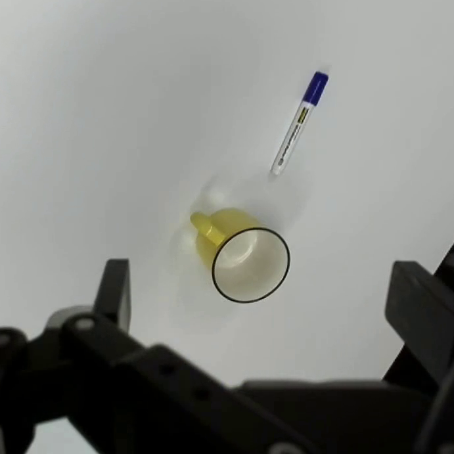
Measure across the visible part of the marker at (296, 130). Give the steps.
Real size: about 13.4 cm
Edge pixels: (275, 175), (323, 73)
Apparent size = sqrt((323 - 275)^2 + (175 - 73)^2) = 113 px
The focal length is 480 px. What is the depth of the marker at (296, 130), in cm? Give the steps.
Distance from the camera = focal length * real size / apparent size = 480 * 13.4 / 113 = 56.9 cm
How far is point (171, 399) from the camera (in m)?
0.08
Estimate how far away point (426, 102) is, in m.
0.63
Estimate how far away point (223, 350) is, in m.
0.70
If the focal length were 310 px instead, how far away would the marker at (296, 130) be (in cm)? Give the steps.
Distance from the camera = focal length * real size / apparent size = 310 * 13.4 / 113 = 36.8 cm
